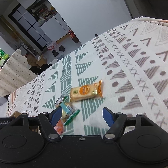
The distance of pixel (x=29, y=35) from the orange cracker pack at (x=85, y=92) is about 3356 millimetres.
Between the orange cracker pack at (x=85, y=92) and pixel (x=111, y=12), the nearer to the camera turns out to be the orange cracker pack at (x=85, y=92).
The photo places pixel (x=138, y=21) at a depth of 320 millimetres.
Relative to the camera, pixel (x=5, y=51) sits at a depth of 1236 millimetres.
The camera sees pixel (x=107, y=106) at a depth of 216 millimetres.
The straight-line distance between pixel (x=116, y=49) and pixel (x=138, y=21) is 215 millimetres.
